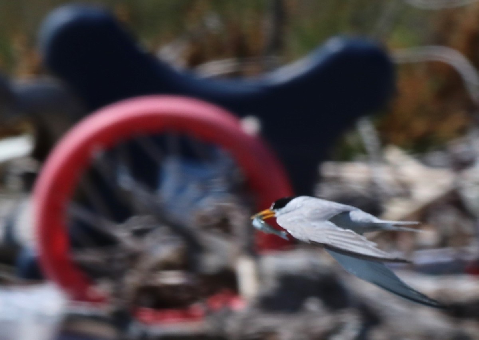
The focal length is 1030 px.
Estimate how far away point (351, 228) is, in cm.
114.7
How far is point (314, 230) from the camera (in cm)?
114.6
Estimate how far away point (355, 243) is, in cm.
113.5
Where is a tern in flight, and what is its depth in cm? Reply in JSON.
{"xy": [342, 239], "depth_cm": 113.9}
